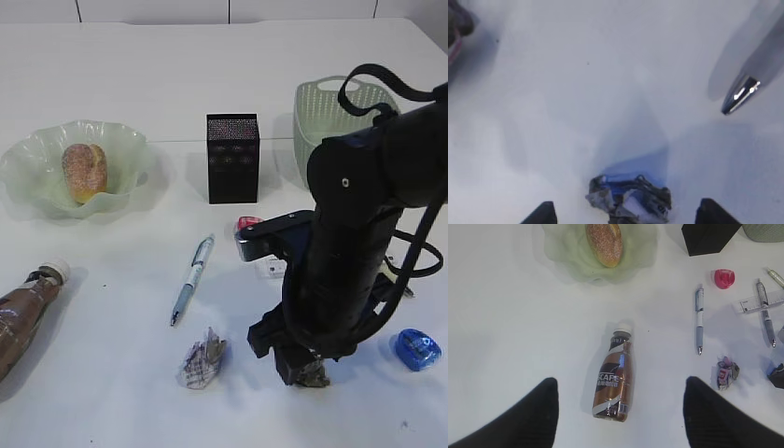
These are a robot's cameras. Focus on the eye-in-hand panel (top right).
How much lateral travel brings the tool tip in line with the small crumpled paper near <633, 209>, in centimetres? right: 0.4 cm
